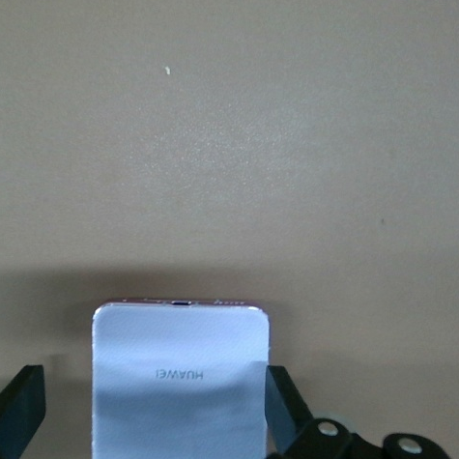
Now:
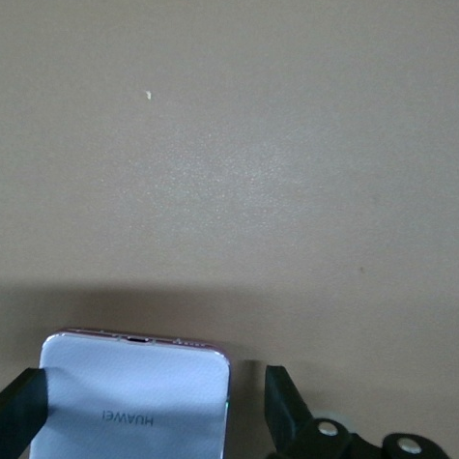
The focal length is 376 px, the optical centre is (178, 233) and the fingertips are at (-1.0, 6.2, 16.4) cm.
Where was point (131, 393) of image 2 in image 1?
[180, 352]
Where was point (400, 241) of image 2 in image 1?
[417, 191]
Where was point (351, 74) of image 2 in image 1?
[362, 33]
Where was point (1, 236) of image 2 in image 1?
[40, 219]
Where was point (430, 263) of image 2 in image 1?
[447, 210]
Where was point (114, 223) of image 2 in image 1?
[146, 197]
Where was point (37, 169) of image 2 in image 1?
[67, 152]
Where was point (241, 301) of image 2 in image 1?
[271, 261]
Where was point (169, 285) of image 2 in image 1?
[203, 251]
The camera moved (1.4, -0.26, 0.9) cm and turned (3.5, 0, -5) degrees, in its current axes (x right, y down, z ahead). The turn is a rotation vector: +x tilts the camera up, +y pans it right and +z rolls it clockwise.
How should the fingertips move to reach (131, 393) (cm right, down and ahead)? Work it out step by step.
Match in image 1: (180, 352)
Lens distortion: small
With the camera's turn undone = (180, 352) rotated by (-3.5, 0, 5) degrees = (168, 377)
Disparity in x = 168 − 131 = 37 px
Pixels from centre = 168 − 178 = -10 px
Depth = (focal length × move right − pixels from centre × move ahead) ÷ disparity = (376 × 1.4 − (-10) × 0.9) ÷ 37 = (526.4 − (-9)) ÷ 37 = 535.4 ÷ 37 = 14.5 cm
Right of the camera = (x − centre x) × depth ÷ focal length = (131 − 178) × 14.5 ÷ 376 = -1.8 cm
Down from the camera = (y − centre y) × depth ÷ focal length = (393 − 233) × 14.5 ÷ 376 = 6.2 cm
Offset = (right, down, depth) − fingertips = (-1.8, 6.2, 14.5) − (-1.0, 6.2, 16.4) = (-0.8, 0.0, -1.9) cm
Would the fingertips close on that exact spot? yes
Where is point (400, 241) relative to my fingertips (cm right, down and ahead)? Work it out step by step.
Match in image 1: (417, 191)
Lens distortion: small
With the camera's turn undone = (417, 191) rotated by (-3.5, 0, 5) degrees = (418, 235)
Disparity in x = 418 − 400 = 18 px
Pixels from centre = 418 − 178 = 240 px
Depth = (focal length × move right − pixels from centre × move ahead) ÷ disparity = (376 × 1.4 − 240 × 0.9) ÷ 18 = (526.4 − 216) ÷ 18 = 310.4 ÷ 18 = 17.2 cm
Right of the camera = (x − centre x) × depth ÷ focal length = (400 − 178) × 17.2 ÷ 376 = 10.2 cm
Down from the camera = (y − centre y) × depth ÷ focal length = (241 − 233) × 17.2 ÷ 376 = 0.4 cm
Offset = (right, down, depth) − fingertips = (10.2, 0.4, 17.2) − (-1.0, 6.2, 16.4) = (11.2, -5.8, 0.8) cm
Would the fingertips close on that exact spot? no
